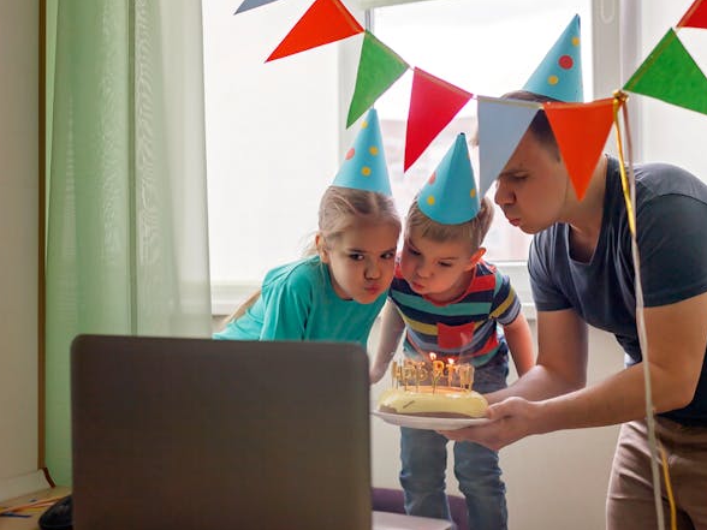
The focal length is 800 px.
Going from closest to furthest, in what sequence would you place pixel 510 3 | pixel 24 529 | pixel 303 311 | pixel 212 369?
pixel 212 369
pixel 24 529
pixel 303 311
pixel 510 3

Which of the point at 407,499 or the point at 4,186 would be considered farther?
the point at 407,499

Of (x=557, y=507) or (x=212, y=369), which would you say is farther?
(x=557, y=507)

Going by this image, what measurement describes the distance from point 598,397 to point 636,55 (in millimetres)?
969

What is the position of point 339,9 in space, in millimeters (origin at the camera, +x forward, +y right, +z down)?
(1270, -22, -403)

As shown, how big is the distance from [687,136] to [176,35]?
1.19 meters

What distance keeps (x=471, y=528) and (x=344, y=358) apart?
4.55ft

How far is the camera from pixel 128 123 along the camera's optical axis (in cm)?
158

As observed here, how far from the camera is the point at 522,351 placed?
195 centimetres

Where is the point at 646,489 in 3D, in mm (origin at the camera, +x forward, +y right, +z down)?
(1474, 544, 418)

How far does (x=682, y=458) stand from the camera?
1.40 metres

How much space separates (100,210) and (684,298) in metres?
1.07

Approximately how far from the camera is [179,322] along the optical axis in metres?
1.58

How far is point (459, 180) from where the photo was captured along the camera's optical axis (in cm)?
170

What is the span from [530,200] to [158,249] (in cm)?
72

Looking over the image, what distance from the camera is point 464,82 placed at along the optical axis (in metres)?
2.20

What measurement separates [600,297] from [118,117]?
0.98 metres

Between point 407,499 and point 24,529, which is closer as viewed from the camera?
point 24,529

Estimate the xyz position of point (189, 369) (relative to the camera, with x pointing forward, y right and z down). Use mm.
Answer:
(804, -165, 105)

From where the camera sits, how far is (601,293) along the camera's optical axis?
1.41 meters

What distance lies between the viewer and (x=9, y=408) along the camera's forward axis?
1.47m

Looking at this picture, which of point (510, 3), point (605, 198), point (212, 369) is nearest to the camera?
point (212, 369)

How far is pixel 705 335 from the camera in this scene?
1251 millimetres
